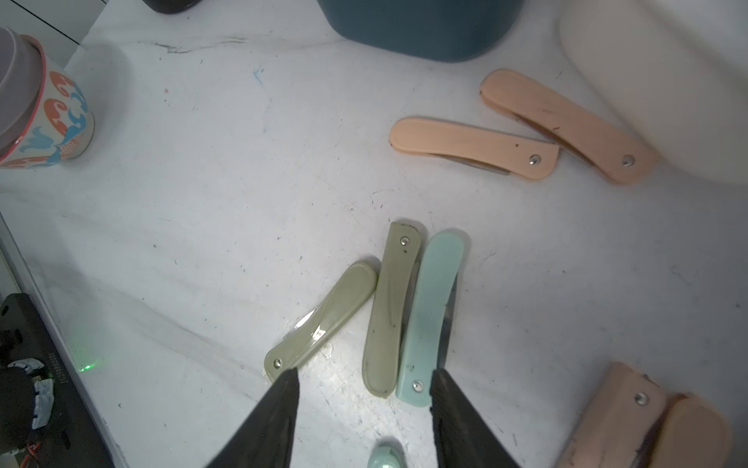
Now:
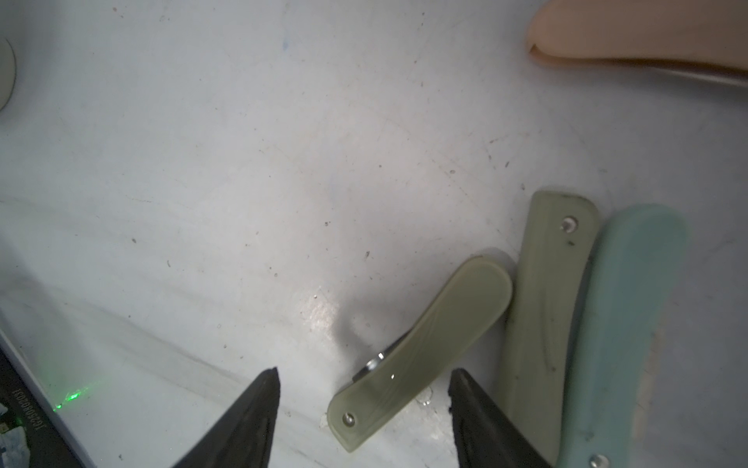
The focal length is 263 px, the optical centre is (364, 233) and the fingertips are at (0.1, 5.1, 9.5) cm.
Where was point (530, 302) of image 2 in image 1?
[383, 287]
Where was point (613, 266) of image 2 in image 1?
[427, 265]
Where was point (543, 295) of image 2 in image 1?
[389, 282]
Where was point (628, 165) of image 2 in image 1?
[442, 209]
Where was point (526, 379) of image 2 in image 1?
[378, 332]
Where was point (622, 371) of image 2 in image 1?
[430, 327]
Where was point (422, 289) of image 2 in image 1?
[331, 280]
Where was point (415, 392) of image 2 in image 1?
[319, 346]
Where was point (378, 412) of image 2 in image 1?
[295, 357]
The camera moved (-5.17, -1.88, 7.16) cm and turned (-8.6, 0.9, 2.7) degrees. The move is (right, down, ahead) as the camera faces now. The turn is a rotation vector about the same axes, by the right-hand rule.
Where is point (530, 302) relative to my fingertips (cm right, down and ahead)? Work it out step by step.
Match in image 1: (383, 287)
Lens distortion: small
Corrected for the turn = (383, 287) rotated by (8.6, -0.9, -2.7) degrees = (380, 246)
Shift in x = 380 - 530 = -150 px
Pixels from centre = 380 - 364 = 16 px
Depth = (focal length * move right - pixels from centre * move ahead) / shift = (263 * (-5.17) - 16 * 7.16) / (-150) = (-1359.71 - 114.56) / (-150) = -1474.27 / (-150) = 9.8 cm
Right of the camera ~ 6.3 cm
Down from the camera ~ 2.4 cm
Offset = (right, down, depth) - fingertips = (6.3, 2.4, 9.8) - (0.1, 5.1, 9.5) = (6.2, -2.7, 0.3) cm
Between the fingers? no
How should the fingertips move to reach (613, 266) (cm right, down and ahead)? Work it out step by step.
Match in image 1: (427, 265)
Lens distortion: small
Corrected for the turn = (427, 265) rotated by (8.6, -0.9, -2.7) degrees = (423, 222)
Shift in x = 423 - 613 = -190 px
Pixels from centre = 423 - 364 = 59 px
Depth = (focal length * move right - pixels from centre * move ahead) / shift = (263 * (-5.17) - 59 * 7.16) / (-190) = (-1359.71 - 422.44) / (-190) = -1782.15 / (-190) = 9.4 cm
Right of the camera = (x - centre x) * depth / focal length = (613 - 364) * 9.4 / 263 = 8.9 cm
Down from the camera = (y - centre y) * depth / focal length = (266 - 233) * 9.4 / 263 = 1.2 cm
Offset = (right, down, depth) - fingertips = (8.9, 1.2, 9.4) - (0.1, 5.1, 9.5) = (8.8, -3.9, -0.1) cm
Between the fingers? no
